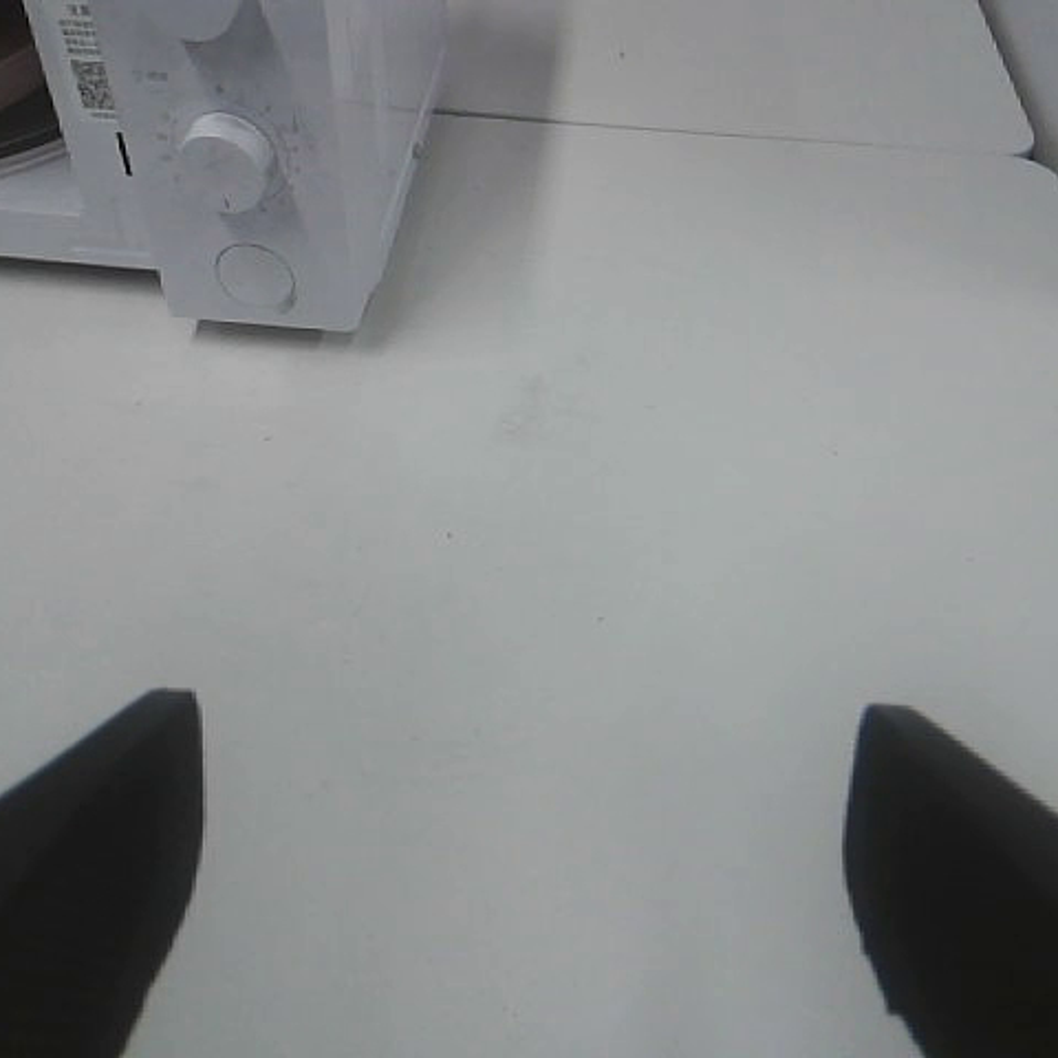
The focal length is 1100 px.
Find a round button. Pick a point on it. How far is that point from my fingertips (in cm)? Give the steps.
Where the fingertips would meet: pixel (541, 773), depth ≈ 12.0 cm
Round button: pixel (225, 155), depth ≈ 44.8 cm
Forward = object depth − fingertip depth = 44.8 − 12.0 = 32.8 cm
Right of the fingertips ≈ -12.7 cm
Down from the fingertips ≈ -16.6 cm
Total distance = √(forward² + right² + down²) = √(32.8² + (-12.7)² + (-16.6)²) = 38.9 cm
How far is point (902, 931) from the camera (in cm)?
10.8
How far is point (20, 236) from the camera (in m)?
0.539
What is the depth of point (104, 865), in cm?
9.1
